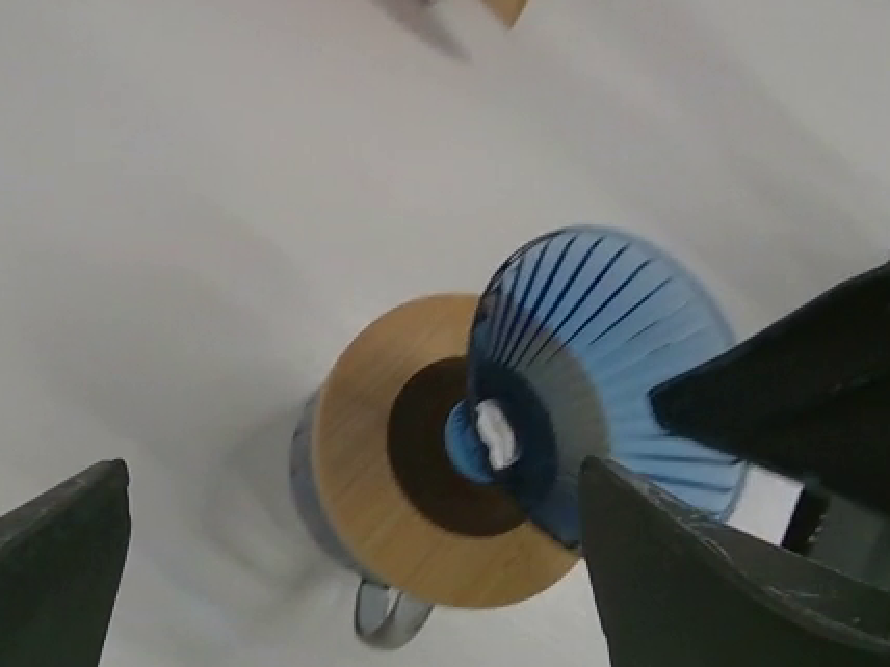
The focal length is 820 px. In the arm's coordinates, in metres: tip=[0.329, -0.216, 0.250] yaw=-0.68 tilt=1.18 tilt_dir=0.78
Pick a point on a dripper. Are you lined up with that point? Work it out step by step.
Dripper: pixel (606, 323)
Where the gripper would land if lowered straight down: (219, 559)
Error right in the picture ≈ 0.103 m
Error up in the picture ≈ 0.065 m
Picture right, in the arm's axes = (cos(yaw), sin(yaw)) = (cos(-0.68), sin(-0.68)) = (0.778, -0.629)
Picture up, in the arm's axes = (-sin(yaw), cos(yaw)) = (0.629, 0.778)
Move = error right * picture right + error up * picture up = 0.103 * (0.778, -0.629) + 0.065 * (0.629, 0.778) = (0.121, -0.014) m
Target = tip + move = (0.329, -0.216) + (0.121, -0.014) = (0.450, -0.230) m
Length of the move = sqrt(0.121^2 + (-0.014)^2) = 0.122 m
Lined up (within 0.02 m)? 0.122 >= 0.02, so no
